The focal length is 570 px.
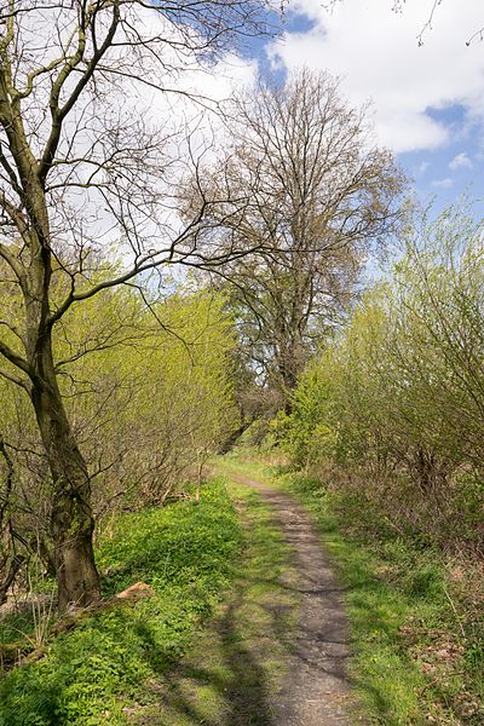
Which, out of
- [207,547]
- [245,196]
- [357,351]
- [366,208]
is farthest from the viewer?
[366,208]

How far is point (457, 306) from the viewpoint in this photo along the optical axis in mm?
6996

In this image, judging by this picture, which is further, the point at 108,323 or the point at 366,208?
the point at 366,208

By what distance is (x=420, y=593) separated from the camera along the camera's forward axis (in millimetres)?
6750

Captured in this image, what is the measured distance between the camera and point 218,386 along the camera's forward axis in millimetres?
13820

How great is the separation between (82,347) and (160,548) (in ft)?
11.0

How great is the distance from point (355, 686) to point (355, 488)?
317 inches

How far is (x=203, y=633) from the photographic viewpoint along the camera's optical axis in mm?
6297

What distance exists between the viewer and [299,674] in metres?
5.27

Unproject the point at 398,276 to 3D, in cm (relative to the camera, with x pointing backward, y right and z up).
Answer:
(-890, 247, 136)

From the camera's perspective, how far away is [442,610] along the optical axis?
6027 millimetres

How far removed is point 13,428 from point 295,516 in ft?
22.3

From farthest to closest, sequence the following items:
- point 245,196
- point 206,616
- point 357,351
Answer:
point 357,351 > point 206,616 > point 245,196

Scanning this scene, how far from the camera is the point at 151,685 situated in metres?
5.09

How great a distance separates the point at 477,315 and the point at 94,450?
578cm

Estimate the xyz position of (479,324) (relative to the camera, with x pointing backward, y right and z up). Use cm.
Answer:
(-660, 278, 44)

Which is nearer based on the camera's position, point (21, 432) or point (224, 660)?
point (224, 660)

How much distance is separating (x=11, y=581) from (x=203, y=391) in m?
6.66

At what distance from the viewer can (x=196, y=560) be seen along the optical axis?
8.31 metres

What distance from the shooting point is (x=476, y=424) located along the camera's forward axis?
23.1 ft

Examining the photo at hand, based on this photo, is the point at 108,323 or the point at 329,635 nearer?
the point at 329,635

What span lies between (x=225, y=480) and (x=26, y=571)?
9.68 metres

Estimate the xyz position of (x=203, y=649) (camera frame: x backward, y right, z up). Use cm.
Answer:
(-591, -40, -299)
